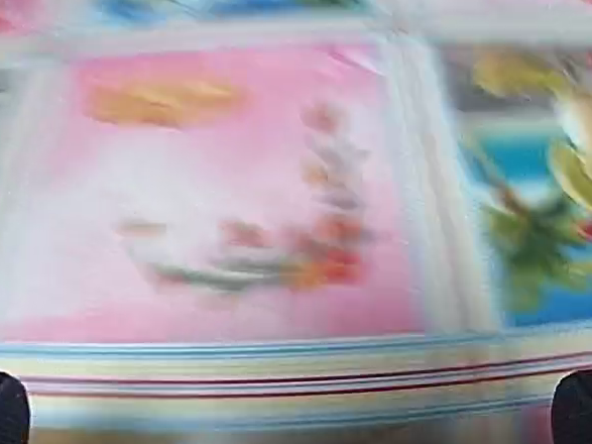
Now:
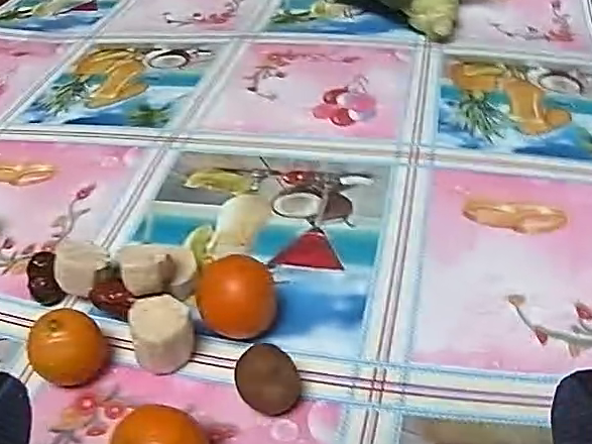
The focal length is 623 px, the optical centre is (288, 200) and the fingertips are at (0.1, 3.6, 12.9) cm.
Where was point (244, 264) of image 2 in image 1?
out of view
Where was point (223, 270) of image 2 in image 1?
out of view
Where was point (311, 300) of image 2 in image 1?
out of view
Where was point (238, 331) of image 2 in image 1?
out of view
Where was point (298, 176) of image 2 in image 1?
out of view
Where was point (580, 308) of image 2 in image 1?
[242, 229]
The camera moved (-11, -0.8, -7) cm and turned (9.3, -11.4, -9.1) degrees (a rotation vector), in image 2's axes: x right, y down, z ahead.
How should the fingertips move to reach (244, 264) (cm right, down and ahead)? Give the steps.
Same point in image 1: out of view, so can't triangulate
Depth by eye ≈ 24.9 cm
Right of the camera = (x - centre x) · depth / focal length = (244 - 288) · 24.9 / 623 = -1.8 cm
Down from the camera = (y - centre y) · depth / focal length = (264 - 200) · 24.9 / 623 = 2.6 cm
From the fingertips = (right, down, depth) - fingertips = (-1.8, 2.6, 24.9) - (0.1, 3.6, 12.9) = (-1.9, -1.0, 12.0) cm
Between the fingers? no
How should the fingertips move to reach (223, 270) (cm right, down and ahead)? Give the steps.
Same point in image 1: out of view, so can't triangulate
Depth by eye ≈ 24.7 cm
Right of the camera = (x - centre x) · depth / focal length = (223 - 288) · 24.7 / 623 = -2.6 cm
Down from the camera = (y - centre y) · depth / focal length = (270 - 200) · 24.7 / 623 = 2.8 cm
From the fingertips = (right, down, depth) - fingertips = (-2.6, 2.8, 24.7) - (0.1, 3.6, 12.9) = (-2.7, -0.8, 11.8) cm
Between the fingers? no
